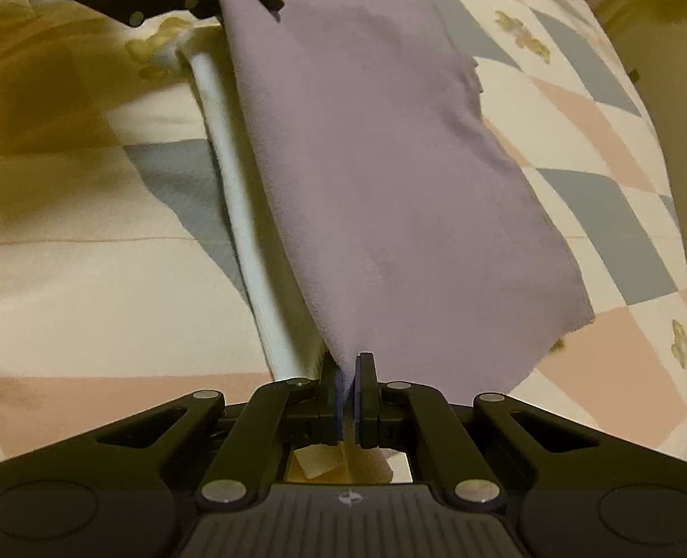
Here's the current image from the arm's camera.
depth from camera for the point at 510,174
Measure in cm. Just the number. 24.8
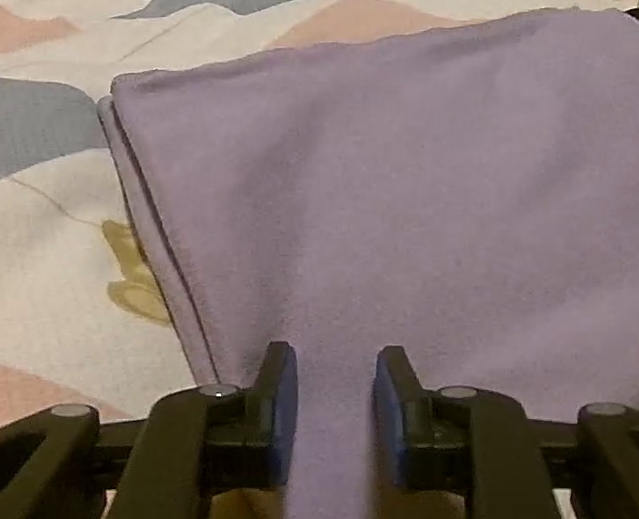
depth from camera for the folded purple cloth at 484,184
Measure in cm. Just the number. 18.9
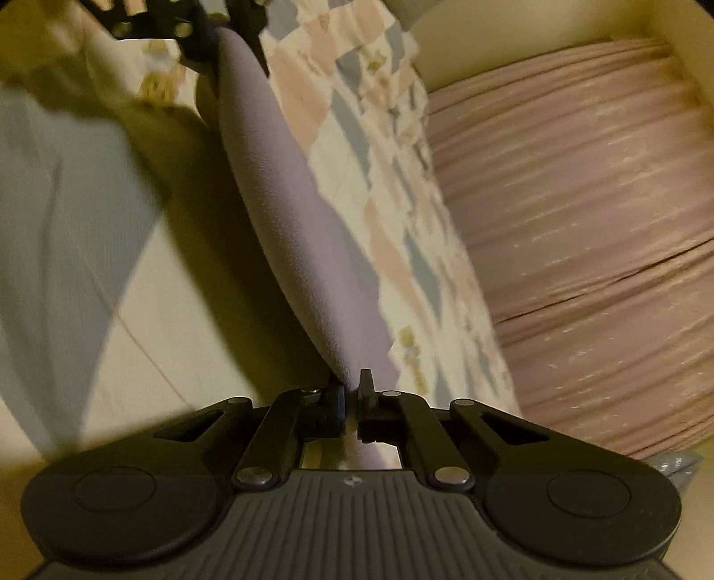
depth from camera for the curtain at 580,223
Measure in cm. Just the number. 148.1
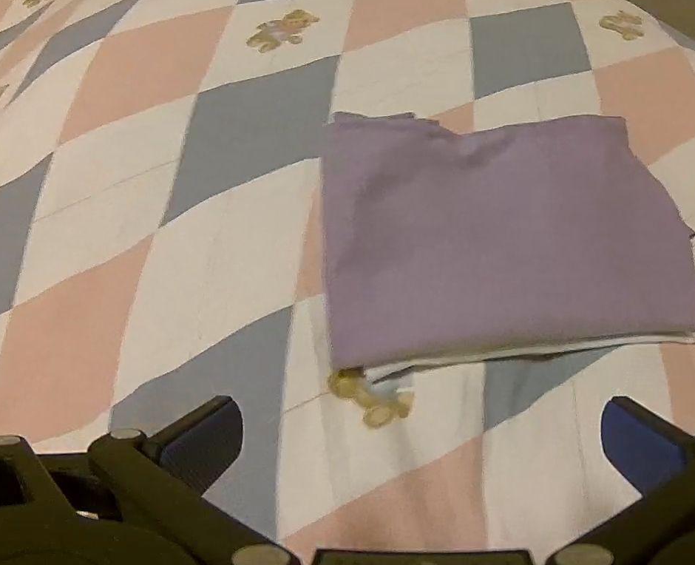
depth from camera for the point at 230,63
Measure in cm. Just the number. 49.1
